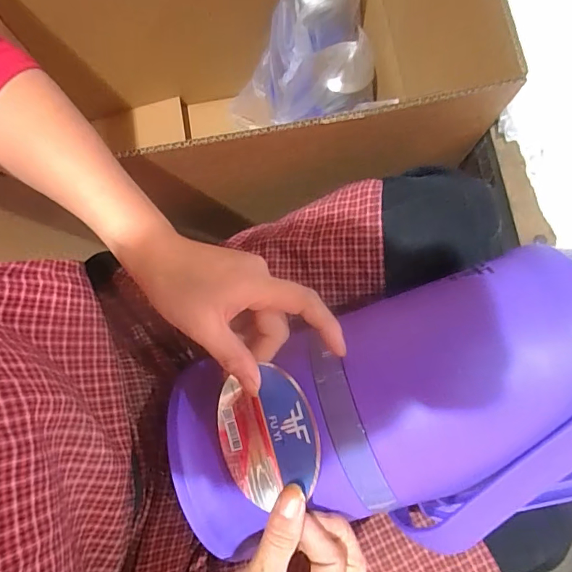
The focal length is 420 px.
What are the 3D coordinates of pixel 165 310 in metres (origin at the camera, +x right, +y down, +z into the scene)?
(-0.080, 0.016, 0.277)

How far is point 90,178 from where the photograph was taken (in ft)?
0.93

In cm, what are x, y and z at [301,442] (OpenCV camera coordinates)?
(1.0, 10.2, 27.3)

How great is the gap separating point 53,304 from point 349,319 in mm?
209

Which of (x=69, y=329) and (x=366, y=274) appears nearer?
(x=69, y=329)

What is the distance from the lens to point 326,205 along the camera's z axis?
0.38 meters

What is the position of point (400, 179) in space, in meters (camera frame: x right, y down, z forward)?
(0.101, -0.094, 0.370)

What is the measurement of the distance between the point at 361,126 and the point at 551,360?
0.25 meters

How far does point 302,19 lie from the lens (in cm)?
72.1

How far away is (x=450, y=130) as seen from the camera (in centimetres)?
42.8

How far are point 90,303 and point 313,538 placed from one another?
0.21 metres

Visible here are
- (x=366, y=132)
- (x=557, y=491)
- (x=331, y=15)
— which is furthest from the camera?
(x=331, y=15)

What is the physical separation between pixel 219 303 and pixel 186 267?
3.1 cm

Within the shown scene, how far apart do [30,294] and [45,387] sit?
0.07m

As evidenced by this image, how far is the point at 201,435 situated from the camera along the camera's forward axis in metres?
0.31

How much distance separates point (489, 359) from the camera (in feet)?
0.86

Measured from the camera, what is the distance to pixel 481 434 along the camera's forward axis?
0.840ft

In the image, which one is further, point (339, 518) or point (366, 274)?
point (366, 274)

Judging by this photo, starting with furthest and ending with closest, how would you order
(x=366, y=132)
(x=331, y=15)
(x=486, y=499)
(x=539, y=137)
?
(x=331, y=15) → (x=539, y=137) → (x=366, y=132) → (x=486, y=499)

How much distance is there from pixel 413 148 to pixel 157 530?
0.44 m

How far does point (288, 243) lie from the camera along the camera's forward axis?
0.36 metres

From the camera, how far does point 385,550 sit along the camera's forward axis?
352 mm

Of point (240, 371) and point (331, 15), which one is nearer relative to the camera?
point (240, 371)
